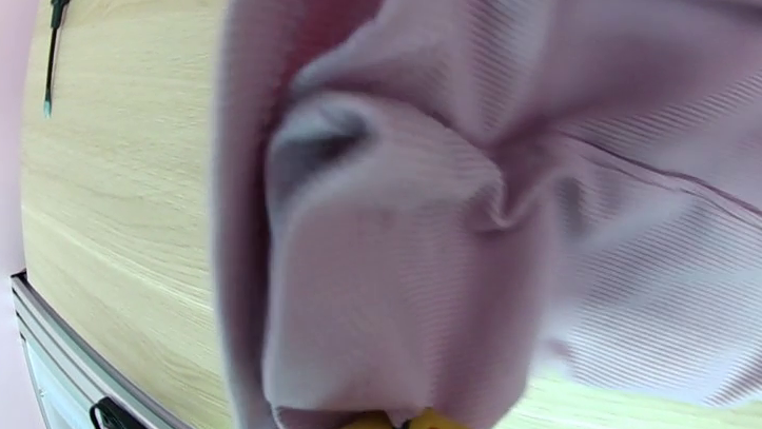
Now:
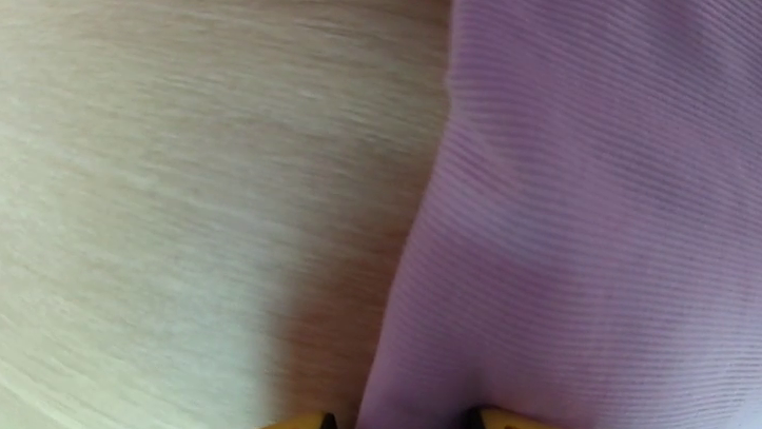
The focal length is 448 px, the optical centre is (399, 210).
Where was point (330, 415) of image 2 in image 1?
on the gripper
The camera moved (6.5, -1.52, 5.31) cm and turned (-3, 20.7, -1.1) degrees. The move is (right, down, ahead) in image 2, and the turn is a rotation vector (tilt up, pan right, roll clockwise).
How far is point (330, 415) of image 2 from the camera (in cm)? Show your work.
Match in image 1: it moves with the camera, so can't triangulate
Estimated depth: about 8.5 cm
